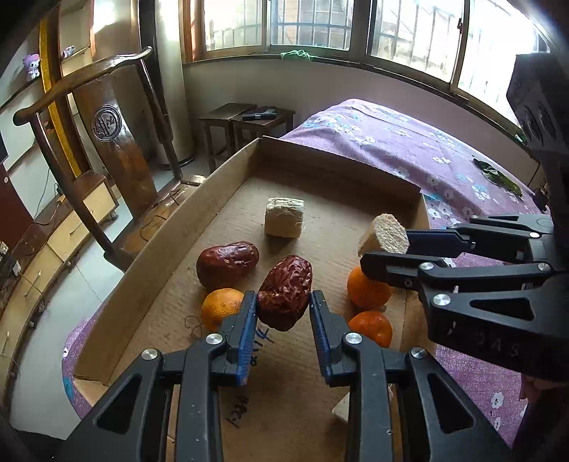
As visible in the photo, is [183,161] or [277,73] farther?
[183,161]

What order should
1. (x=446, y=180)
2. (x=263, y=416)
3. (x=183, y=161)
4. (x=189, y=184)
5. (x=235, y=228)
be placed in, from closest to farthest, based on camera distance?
(x=263, y=416)
(x=235, y=228)
(x=446, y=180)
(x=189, y=184)
(x=183, y=161)

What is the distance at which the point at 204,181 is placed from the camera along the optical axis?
180 millimetres

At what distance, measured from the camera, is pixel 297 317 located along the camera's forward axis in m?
0.110

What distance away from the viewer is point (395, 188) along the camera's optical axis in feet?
0.733

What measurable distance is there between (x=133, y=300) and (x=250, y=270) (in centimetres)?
9.3

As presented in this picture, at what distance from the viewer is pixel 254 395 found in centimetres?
11.3

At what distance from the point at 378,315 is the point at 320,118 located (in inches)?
15.09

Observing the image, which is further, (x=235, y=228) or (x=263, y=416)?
(x=235, y=228)

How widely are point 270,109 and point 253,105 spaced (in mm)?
201

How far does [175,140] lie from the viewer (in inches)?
58.20

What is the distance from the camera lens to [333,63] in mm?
941

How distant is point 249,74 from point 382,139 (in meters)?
1.314

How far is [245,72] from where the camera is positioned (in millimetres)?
1183

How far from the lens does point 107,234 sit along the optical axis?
1.170 m

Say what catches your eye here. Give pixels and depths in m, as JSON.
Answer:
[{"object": "wrinkled red date", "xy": [285, 291], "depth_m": 0.108}, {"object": "cardboard tray", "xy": [171, 245], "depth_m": 0.157}, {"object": "chunk", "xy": [384, 236], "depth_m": 0.127}, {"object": "wooden chair", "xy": [117, 142], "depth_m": 0.423}]

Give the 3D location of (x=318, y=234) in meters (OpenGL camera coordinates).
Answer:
(0.032, 0.005, -0.201)

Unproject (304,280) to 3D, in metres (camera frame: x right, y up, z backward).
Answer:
(0.011, -0.022, -0.118)
